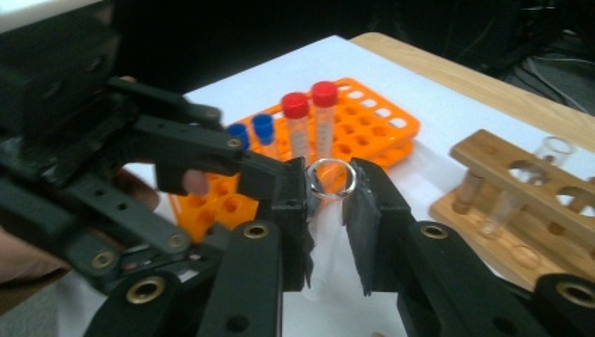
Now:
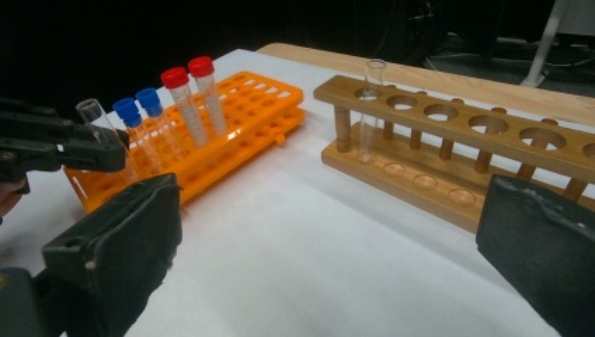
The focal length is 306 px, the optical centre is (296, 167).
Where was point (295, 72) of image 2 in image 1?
[399, 80]
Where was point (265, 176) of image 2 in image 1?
hidden
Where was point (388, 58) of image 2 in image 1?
[484, 53]
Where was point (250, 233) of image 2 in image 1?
[340, 287]
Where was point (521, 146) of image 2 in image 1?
out of view
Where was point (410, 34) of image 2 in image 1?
[518, 28]
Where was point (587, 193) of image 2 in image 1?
out of view
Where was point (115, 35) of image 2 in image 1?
out of view
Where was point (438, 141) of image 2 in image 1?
hidden
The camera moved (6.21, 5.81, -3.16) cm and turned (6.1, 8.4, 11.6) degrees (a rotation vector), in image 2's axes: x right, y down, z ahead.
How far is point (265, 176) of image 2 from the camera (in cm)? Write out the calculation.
In image 1: hidden, so can't triangulate
Estimated depth ≈ 32.3 cm
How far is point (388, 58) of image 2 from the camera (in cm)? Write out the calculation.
In image 1: (484, 53)
Lens distortion: small
Without the rotation = (484, 53) rotated by (-6.1, -8.4, -11.6) degrees = (402, 68)
Parallax in x = 402 - 388 = 14 px
Pixels from centre = 402 - 296 = 106 px
Depth = (focal length × move right - pixels from centre × move ahead) / parallax = (306 × 6.21 - 106 × (-3.16)) / 14 = (1900.26 - (-334.96)) / 14 = 2235.22 / 14 = 159.7 cm
